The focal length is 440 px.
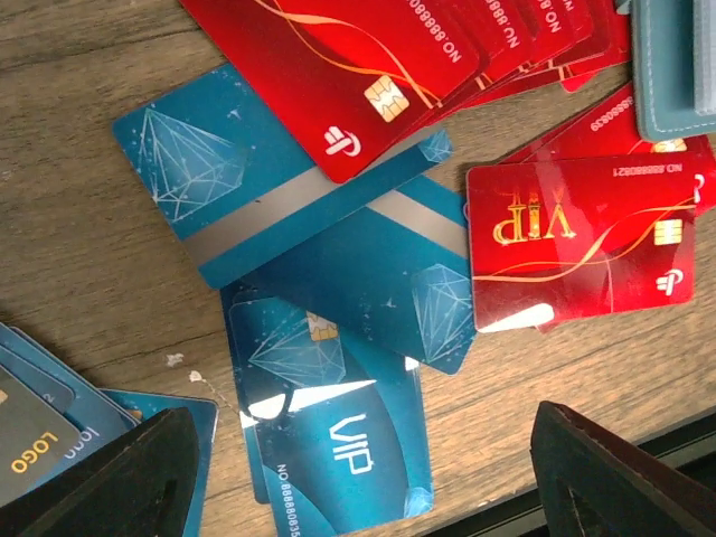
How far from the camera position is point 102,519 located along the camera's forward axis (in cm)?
6.2

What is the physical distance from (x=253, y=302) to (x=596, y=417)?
0.132 metres

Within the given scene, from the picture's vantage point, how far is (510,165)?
0.460ft

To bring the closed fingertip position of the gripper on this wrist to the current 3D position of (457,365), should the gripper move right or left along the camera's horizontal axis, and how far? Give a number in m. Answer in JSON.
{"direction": "right", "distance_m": 0.030}

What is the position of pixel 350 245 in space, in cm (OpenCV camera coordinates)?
(-0.4, -0.8, 13.5)

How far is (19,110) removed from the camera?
118 mm

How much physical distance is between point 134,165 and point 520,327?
13.2 cm

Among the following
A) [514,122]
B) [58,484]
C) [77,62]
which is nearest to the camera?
[58,484]

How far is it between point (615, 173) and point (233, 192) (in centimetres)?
12.5

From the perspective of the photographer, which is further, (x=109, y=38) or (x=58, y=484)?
(x=109, y=38)

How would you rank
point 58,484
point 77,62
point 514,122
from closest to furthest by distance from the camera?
point 58,484
point 77,62
point 514,122

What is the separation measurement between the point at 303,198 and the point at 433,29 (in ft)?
0.195

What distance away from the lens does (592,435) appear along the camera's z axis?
74mm

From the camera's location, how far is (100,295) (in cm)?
12.8

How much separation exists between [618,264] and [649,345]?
0.036 m

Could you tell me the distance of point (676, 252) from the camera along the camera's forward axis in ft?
0.508

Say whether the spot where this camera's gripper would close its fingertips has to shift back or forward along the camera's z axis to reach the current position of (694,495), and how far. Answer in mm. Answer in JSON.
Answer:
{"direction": "back", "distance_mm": 38}

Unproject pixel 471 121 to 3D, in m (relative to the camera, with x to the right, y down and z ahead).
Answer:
(0.035, -0.048, 0.139)

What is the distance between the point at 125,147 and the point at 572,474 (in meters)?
0.132

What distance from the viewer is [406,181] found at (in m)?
0.135

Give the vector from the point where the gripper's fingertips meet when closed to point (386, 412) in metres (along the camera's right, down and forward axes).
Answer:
(0.007, 0.012, 0.050)

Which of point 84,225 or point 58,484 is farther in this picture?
point 84,225

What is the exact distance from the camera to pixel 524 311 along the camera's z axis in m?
0.147

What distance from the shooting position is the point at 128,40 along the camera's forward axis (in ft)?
0.395

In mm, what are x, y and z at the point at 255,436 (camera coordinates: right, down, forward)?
(-35, 53, 141)

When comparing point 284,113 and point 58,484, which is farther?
point 284,113

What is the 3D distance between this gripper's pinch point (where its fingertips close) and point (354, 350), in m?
0.046
